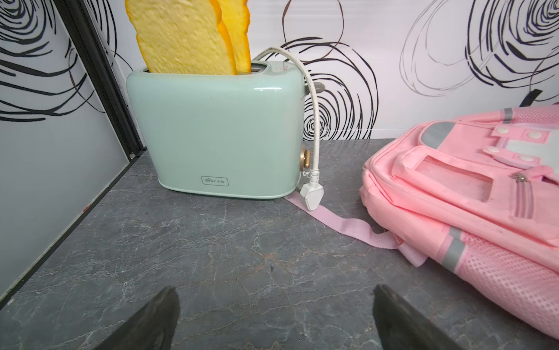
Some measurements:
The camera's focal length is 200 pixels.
measured depth of point (161, 237):
25.9 cm.
point (161, 237) to point (154, 158) straight line:
10.5 cm.
distance camera to point (332, 245):
25.2 cm.
point (310, 230) distance from point (371, 89):
36.1 cm.
dist point (467, 89) to point (88, 106):
79.2 cm.
point (310, 230) camera distance:
27.0 cm.
